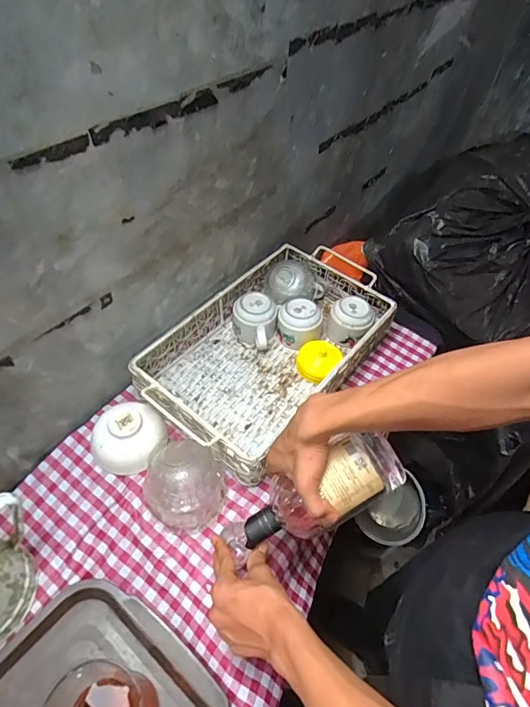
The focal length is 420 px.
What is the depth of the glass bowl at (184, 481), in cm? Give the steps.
Opposite edges: (187, 439), (187, 534)
Real size ≈ 13.1 cm
Size in the image = 534 - 439 = 95 px
Depth = focal length * real size / size in the image = 420 * 13.1 / 95 = 57.9 cm
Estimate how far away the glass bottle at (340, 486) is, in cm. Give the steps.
Opposite edges: (245, 545), (394, 451)
Real size ≈ 20.9 cm
Size in the image = sqrt((394 - 245)^2 + (545 - 451)^2) = 176 px
Depth = focal length * real size / size in the image = 420 * 20.9 / 176 = 49.9 cm
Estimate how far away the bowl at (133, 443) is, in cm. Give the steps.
Opposite edges: (90, 438), (167, 438)
Real size ≈ 11.4 cm
Size in the image = 167 - 90 = 77 px
Depth = focal length * real size / size in the image = 420 * 11.4 / 77 = 62.2 cm
